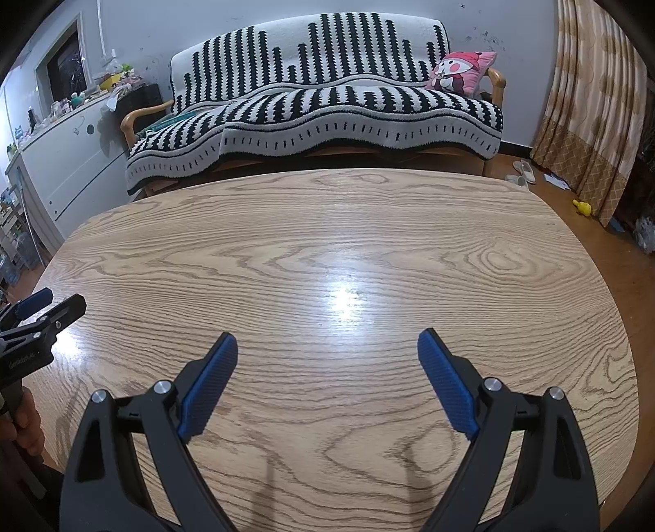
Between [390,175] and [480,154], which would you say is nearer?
[390,175]

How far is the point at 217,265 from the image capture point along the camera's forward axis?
0.273m

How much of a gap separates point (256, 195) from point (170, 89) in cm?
165.6

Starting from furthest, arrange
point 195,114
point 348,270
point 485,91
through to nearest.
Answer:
point 195,114 > point 485,91 > point 348,270

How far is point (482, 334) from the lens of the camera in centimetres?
18.7

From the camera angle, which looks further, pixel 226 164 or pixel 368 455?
pixel 226 164

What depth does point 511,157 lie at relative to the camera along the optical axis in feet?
4.617

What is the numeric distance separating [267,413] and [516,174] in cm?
180.8

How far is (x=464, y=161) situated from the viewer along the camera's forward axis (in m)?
1.015

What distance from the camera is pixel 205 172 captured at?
0.857m

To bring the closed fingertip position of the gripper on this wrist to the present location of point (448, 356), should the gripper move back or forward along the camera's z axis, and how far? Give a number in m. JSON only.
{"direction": "back", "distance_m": 0.045}

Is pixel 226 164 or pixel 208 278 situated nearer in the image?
pixel 208 278

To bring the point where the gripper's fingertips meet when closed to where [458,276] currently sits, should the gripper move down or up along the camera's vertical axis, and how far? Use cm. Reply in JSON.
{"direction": "up", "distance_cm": 2.8}

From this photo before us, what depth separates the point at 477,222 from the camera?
284 millimetres

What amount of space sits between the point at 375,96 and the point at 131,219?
821 millimetres

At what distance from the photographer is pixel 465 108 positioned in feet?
2.232

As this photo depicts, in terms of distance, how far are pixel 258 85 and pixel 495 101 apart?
1128 millimetres

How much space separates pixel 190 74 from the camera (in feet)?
3.128

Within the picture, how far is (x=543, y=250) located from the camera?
24.1cm

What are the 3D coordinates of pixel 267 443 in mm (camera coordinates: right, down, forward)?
(-45, 128, 147)

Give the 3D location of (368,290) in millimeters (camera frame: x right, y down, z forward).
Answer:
(37, 21, 232)

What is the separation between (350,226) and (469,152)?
817 millimetres

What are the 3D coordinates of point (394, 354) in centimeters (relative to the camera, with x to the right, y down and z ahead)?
(5.2, 6.9, 18.8)

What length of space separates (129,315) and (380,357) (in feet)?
0.943

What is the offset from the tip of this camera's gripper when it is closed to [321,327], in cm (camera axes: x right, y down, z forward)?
(-0.7, 1.4, 8.2)

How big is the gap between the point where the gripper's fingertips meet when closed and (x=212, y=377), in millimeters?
66

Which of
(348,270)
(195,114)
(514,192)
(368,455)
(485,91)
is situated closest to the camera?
(368,455)
